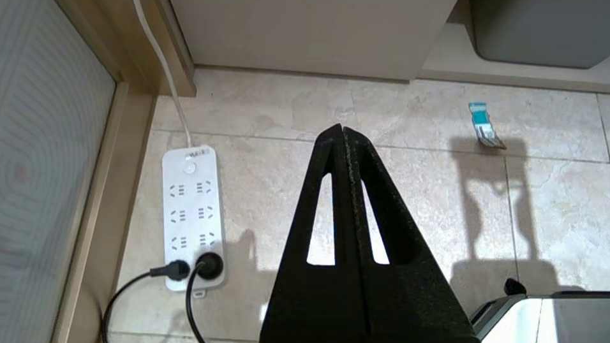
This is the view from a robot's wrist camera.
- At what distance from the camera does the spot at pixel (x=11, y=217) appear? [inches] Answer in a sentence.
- From the lens, the spot at pixel (x=11, y=217) is about 17.1 inches away.
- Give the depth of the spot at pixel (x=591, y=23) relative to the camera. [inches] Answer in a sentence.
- The depth of the spot at pixel (x=591, y=23) is 25.1 inches.
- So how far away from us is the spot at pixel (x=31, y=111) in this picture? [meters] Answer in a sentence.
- The spot at pixel (x=31, y=111) appears at a camera distance of 0.446 meters.
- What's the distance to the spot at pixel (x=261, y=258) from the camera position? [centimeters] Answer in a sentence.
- The range from the camera to the spot at pixel (x=261, y=258) is 68.2 centimeters.
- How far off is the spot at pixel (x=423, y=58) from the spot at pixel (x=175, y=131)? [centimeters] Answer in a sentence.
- The distance separating the spot at pixel (x=175, y=131) and the spot at pixel (x=423, y=58) is roughly 45.0 centimeters.
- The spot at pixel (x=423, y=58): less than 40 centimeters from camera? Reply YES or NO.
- NO
